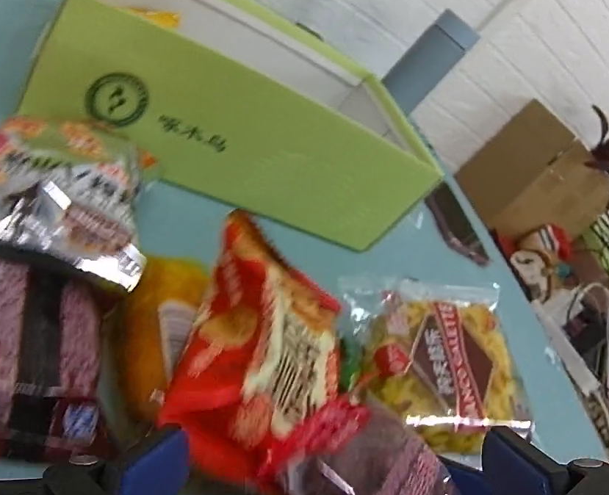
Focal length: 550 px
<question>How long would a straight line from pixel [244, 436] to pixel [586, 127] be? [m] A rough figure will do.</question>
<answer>about 1.17 meters</answer>
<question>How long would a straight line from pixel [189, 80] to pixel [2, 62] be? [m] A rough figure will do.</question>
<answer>about 0.14 meters</answer>
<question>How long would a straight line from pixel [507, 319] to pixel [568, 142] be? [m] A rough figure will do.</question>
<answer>about 0.53 meters</answer>
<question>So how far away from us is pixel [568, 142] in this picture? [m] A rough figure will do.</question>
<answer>about 0.91 meters</answer>
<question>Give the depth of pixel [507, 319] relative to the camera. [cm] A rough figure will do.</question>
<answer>about 55 centimeters</answer>
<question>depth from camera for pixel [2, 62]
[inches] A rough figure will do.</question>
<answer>about 12 inches</answer>
